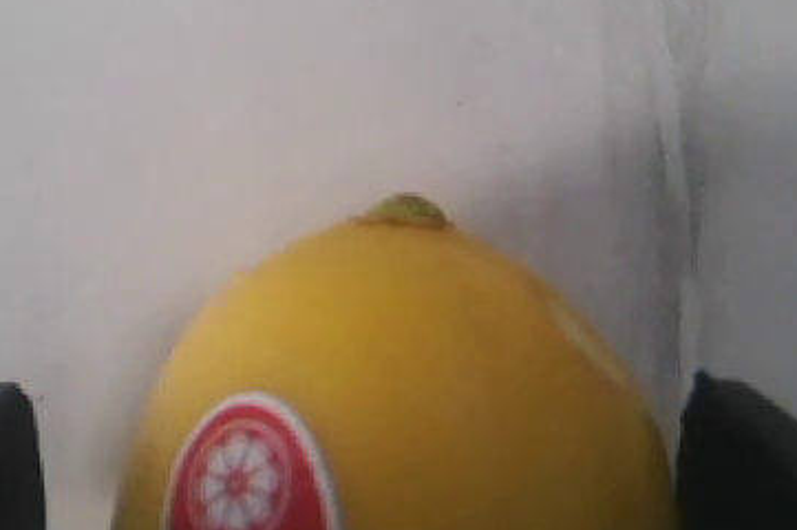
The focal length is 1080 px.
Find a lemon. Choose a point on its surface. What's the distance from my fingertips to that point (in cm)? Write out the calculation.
Where the fingertips would meet: pixel (363, 459), depth ~ 12.0 cm
Lemon: pixel (391, 528), depth ~ 8.9 cm
Ahead = object depth - fingertip depth = 8.9 - 12.0 = -3.1 cm
Right of the fingertips ~ 0.2 cm
Down from the fingertips ~ -0.2 cm
Total distance = sqrt(ahead**2 + right**2 + down**2) = sqrt((-3.1)**2 + 0.2**2 + (-0.2)**2) = 3.1 cm
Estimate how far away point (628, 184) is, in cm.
15.0
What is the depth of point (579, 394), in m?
0.099
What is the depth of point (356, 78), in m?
0.143
